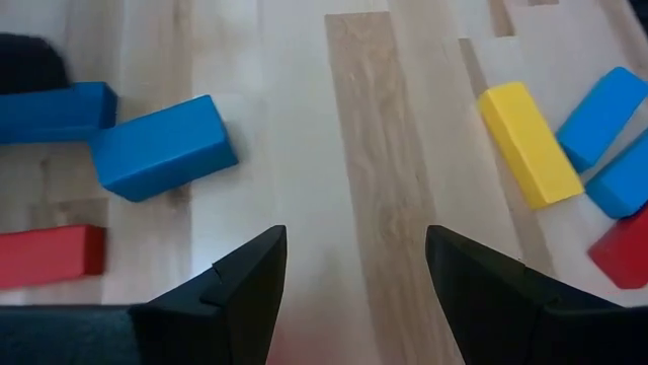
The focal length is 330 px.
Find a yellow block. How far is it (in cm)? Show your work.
Position in the image: (516, 122)
Edges: (498, 86), (558, 200)
Size in the image = √((558 − 498)² + (200 − 86)²) = 129 px
Real size ≈ 7.3 cm
Distance = focal length × real size ÷ size in the image = 330 × 7.3 ÷ 129 = 18.7 cm
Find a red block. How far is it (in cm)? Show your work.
Position in the image: (51, 254)
Edges: (48, 229), (55, 281)
Size in the image = √((55 − 48)² + (281 − 229)²) = 52 px
Real size ≈ 2.5 cm
Distance = focal length × real size ÷ size in the image = 330 × 2.5 ÷ 52 = 15.9 cm
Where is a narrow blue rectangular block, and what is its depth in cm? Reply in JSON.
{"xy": [62, 115], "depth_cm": 17.2}
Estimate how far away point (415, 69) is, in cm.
21.3
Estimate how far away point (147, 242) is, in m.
0.169
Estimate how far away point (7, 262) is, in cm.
14.8
